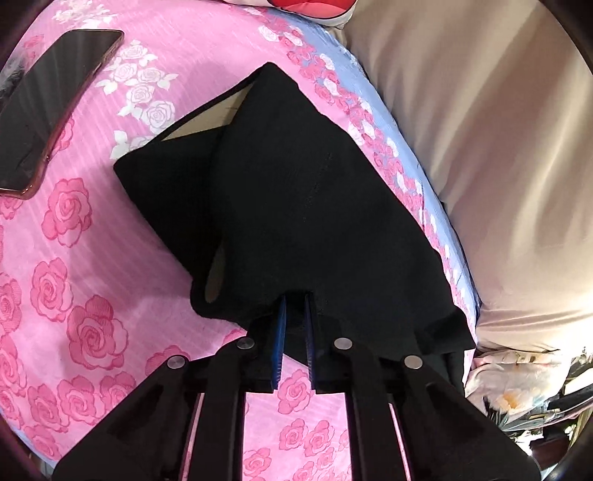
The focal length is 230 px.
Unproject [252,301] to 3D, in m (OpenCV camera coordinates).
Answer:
(-0.023, 0.033, 0.119)

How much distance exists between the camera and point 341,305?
18.4 cm

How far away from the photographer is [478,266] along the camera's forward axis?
1.592ft

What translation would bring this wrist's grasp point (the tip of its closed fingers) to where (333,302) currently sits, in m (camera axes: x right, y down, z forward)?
(0.031, 0.015, 0.047)

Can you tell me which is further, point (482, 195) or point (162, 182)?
point (482, 195)

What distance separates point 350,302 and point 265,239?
10.1cm

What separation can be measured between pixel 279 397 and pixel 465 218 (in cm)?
53.8

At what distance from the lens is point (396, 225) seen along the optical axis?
24.2 cm

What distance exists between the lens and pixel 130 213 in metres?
0.10

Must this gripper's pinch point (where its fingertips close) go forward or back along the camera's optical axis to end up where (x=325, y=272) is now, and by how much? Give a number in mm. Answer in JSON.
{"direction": "forward", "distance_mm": 44}

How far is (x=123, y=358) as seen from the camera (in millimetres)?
83

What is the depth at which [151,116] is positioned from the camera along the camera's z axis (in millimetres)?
115

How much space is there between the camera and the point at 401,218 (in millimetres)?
247

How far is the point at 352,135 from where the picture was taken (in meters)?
0.28

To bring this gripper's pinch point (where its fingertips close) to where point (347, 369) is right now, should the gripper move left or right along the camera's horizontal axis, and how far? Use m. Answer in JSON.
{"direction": "right", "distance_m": 0.018}

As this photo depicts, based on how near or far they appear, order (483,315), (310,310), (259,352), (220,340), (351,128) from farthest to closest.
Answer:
(483,315) > (351,128) > (220,340) > (310,310) > (259,352)

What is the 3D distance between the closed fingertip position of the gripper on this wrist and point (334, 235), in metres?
0.08

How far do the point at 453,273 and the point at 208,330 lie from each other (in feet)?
1.97

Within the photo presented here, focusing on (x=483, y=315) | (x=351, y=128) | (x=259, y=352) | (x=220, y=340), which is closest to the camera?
(x=259, y=352)

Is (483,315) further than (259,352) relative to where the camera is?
Yes

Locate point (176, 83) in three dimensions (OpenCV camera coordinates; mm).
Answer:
(-93, -124, 129)

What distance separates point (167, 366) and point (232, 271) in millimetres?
66

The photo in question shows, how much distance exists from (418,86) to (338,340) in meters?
0.46

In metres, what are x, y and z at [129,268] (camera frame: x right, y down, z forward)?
(-0.089, 0.015, 0.098)

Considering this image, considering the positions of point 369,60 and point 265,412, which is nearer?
point 265,412

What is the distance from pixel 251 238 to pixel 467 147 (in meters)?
0.45

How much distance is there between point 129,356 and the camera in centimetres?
8.6
